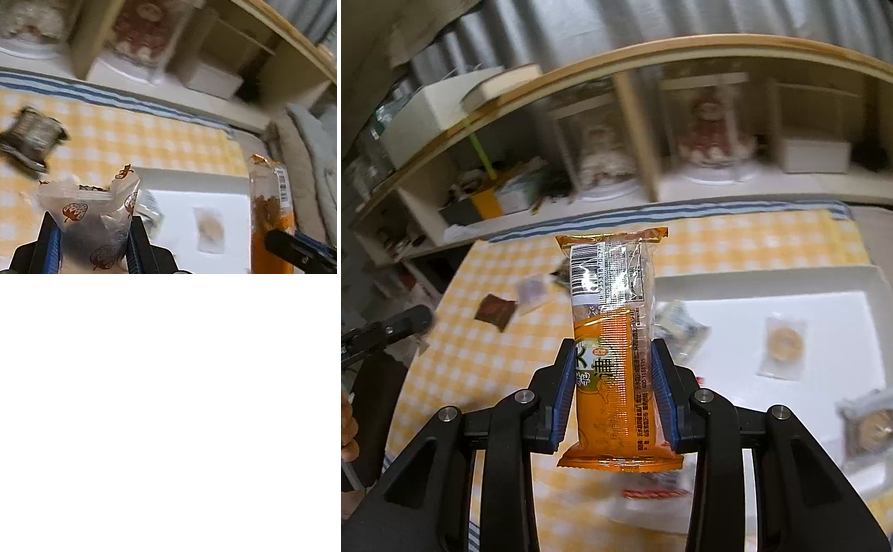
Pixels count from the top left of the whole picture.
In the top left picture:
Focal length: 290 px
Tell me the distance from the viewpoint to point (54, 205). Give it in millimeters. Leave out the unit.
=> 95
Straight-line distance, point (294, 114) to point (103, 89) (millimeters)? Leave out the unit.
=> 536
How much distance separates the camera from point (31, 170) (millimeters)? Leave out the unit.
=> 326
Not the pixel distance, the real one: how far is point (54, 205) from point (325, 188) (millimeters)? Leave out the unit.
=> 702
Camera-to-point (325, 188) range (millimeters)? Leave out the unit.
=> 643
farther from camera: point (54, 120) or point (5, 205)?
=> point (54, 120)
